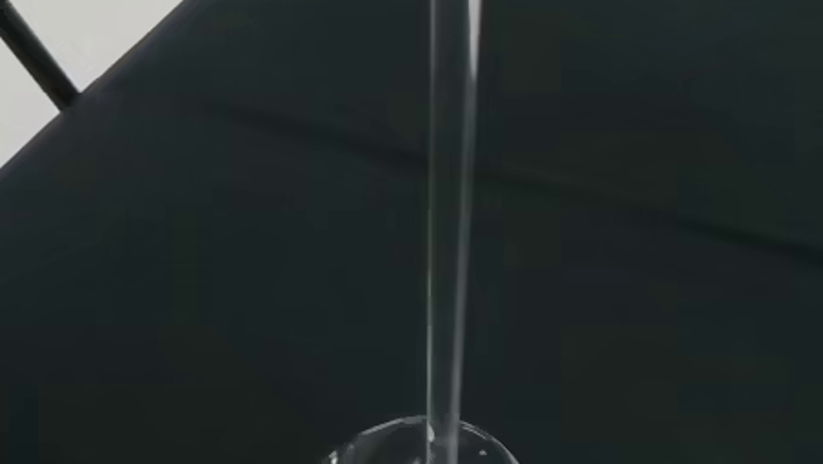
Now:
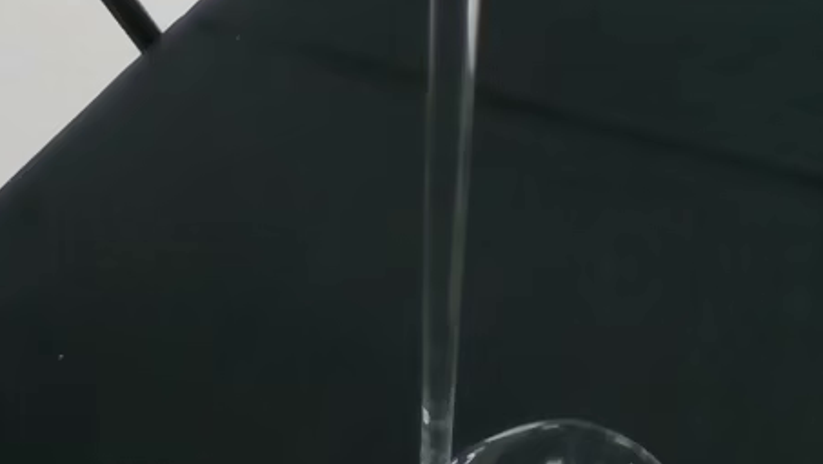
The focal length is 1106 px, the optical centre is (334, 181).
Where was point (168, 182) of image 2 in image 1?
[85, 230]
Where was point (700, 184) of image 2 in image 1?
[565, 223]
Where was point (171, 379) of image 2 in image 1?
[88, 407]
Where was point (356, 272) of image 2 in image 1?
[259, 306]
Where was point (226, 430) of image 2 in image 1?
[138, 450]
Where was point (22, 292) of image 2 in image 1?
out of view
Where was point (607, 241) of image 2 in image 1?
[483, 274]
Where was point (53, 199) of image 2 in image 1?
out of view
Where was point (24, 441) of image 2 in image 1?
out of view
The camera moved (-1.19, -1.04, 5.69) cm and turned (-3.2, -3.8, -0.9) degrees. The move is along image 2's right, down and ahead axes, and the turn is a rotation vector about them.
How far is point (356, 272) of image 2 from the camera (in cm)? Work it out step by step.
In image 1: (259, 306)
Lens distortion: small
Without the rotation = (259, 306) rotated by (3.2, 3.8, 0.9) degrees = (331, 243)
Parallax in y = 243 - 272 = -29 px
Pixels from centre = 243 - 181 = 62 px
Depth = (focal length · move down - pixels from centre · move ahead) / parallax = (1106 · (-1.04) - 62 · 5.69) / (-29) = (-1150.24 - 352.78) / (-29) = -1503.02 / (-29) = 51.8 cm
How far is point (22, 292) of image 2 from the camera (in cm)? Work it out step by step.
In image 1: out of view, so can't triangulate
Depth ≈ 52.0 cm
